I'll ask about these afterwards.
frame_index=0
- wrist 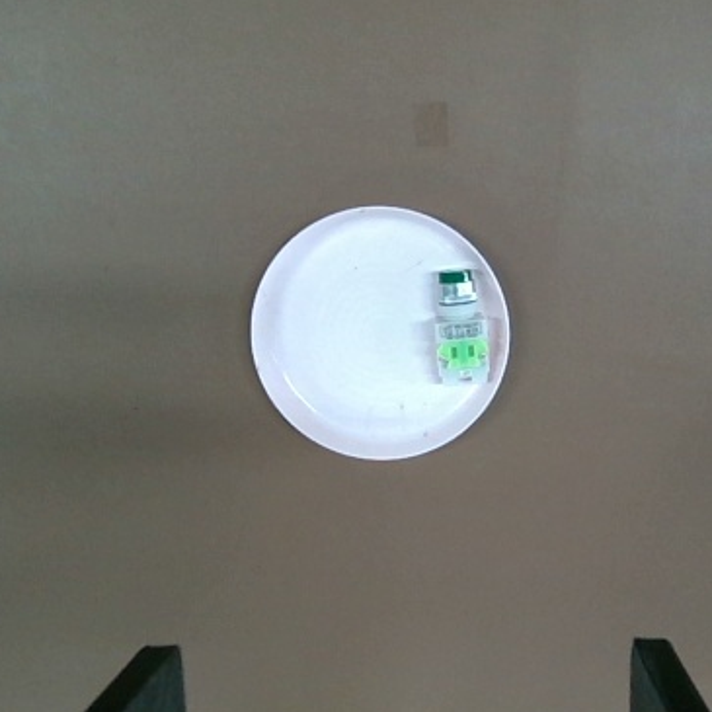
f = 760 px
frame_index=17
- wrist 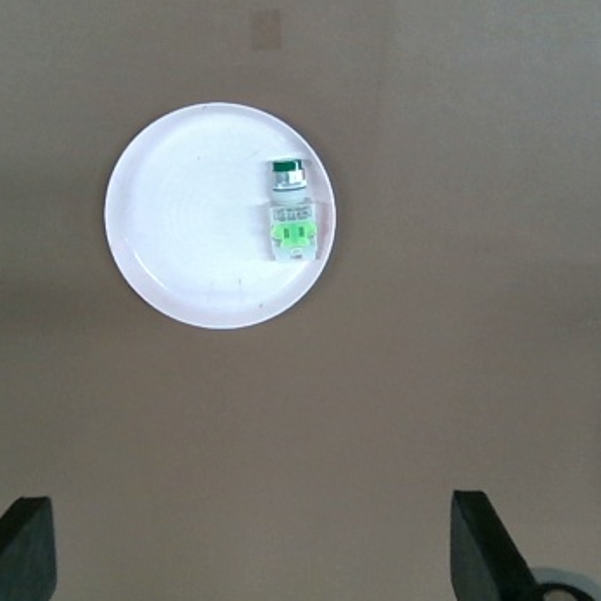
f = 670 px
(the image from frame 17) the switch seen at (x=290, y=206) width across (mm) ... 36
